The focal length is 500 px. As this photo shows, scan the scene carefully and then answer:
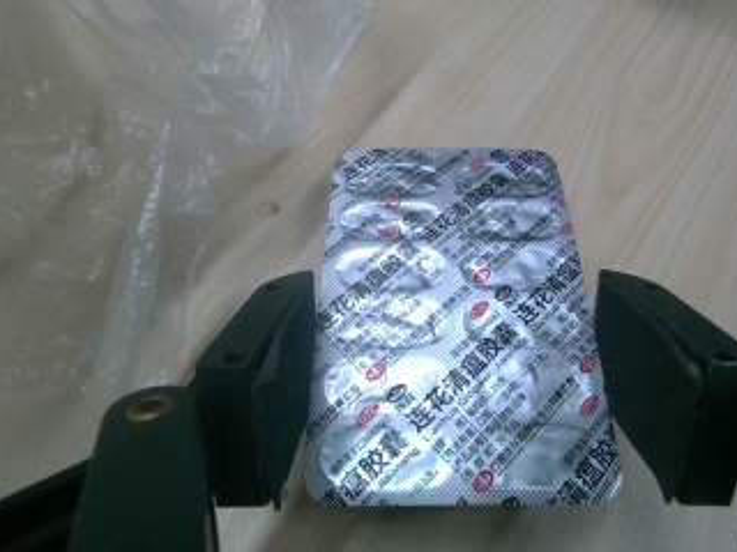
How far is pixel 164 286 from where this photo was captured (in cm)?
12.1

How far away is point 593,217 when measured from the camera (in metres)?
0.130

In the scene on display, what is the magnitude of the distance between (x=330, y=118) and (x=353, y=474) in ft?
0.345

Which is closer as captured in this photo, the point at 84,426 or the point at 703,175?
the point at 84,426

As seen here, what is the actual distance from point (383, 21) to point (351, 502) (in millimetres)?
157

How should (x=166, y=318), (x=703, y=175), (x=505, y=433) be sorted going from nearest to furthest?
(x=505, y=433) → (x=166, y=318) → (x=703, y=175)

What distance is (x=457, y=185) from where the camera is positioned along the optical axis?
118 millimetres

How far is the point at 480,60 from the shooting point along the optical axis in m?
0.164

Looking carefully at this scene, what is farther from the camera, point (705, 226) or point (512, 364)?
point (705, 226)

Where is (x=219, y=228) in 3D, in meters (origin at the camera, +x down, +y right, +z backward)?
(-0.012, -0.037, -0.130)

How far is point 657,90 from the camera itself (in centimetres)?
15.8

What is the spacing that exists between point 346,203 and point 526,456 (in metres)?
0.066

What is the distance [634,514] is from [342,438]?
63mm

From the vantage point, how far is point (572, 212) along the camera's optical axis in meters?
0.131

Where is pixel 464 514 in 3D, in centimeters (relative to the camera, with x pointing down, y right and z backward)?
(4.6, 1.9, -9.5)

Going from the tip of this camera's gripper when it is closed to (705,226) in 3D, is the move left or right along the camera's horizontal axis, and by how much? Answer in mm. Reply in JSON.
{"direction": "right", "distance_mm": 73}

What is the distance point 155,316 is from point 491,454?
0.079 metres

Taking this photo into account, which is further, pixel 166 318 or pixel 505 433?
pixel 166 318

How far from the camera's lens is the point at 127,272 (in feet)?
0.398

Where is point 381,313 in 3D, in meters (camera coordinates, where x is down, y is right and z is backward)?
(0.008, 0.003, -0.102)

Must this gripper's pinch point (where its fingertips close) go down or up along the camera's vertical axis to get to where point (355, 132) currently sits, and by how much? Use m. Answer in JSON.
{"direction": "up", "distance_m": 0.049}

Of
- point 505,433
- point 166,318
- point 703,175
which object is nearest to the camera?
point 505,433

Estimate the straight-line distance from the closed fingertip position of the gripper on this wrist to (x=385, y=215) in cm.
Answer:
2.6

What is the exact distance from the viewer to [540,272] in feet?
0.345

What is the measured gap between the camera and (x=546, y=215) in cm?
11.3

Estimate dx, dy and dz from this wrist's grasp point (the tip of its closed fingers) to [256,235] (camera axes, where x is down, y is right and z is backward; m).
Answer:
(-0.017, -0.047, -0.018)
